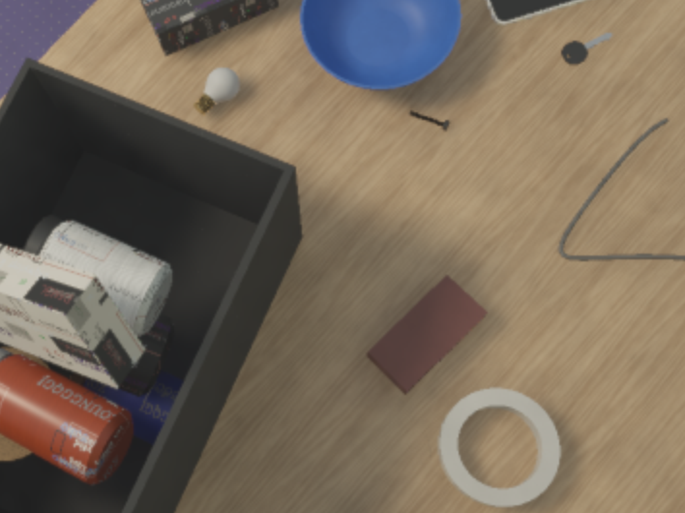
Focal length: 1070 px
1. How far into the scene is the box @ (29, 302), counting from the camera? Answer in centimetres. Roughly is fine. Answer in JSON.
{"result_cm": 77}
2. How far into the scene is point (57, 194), counting from the camera? Answer in centimetres. Roughly is fine. Answer in JSON.
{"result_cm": 109}
3. How far into the scene is the block @ (426, 333), counting from the camera? Answer in centimetres. Roughly is fine. Answer in JSON.
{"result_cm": 105}
4. How far into the scene is point (500, 20), counting from the camera? Answer in centimetres. Roughly is fine. Answer in JSON.
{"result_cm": 115}
5. How far into the scene is point (60, 308), counting from the camera? Answer in centimetres. Roughly is fine. Answer in JSON.
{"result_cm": 76}
6. How far into the scene is point (47, 117), counting from the camera? Answer in centimetres. Roughly is fine. Answer in JSON.
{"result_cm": 99}
7. Depth reading at point (196, 105)? Answer in centimetres. Roughly is fine. Answer in JSON.
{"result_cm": 111}
8. what's the real distance the block @ (426, 333) to the box @ (29, 302)
Answer in centimetres. Roughly is fine. Answer in JSON.
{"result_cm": 42}
